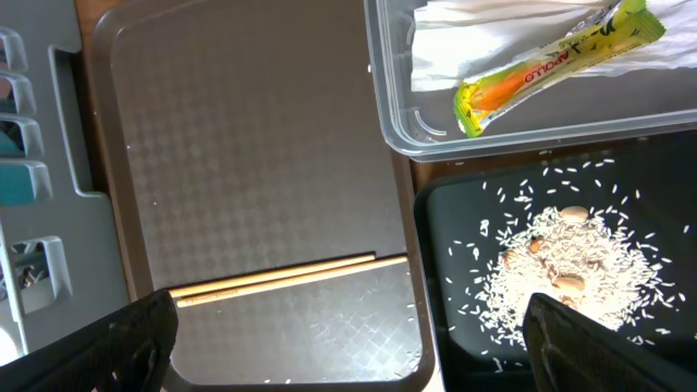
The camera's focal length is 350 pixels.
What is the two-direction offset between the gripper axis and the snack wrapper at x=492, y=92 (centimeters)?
It's 10.6 centimeters right and 3.3 centimeters up in the gripper's frame.

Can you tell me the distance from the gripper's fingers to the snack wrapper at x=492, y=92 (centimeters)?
I'd put it at 22.3 centimeters.

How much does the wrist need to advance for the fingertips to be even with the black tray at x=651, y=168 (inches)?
Close to 6.7 inches.

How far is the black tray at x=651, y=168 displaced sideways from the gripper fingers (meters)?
That's 0.222 meters right.

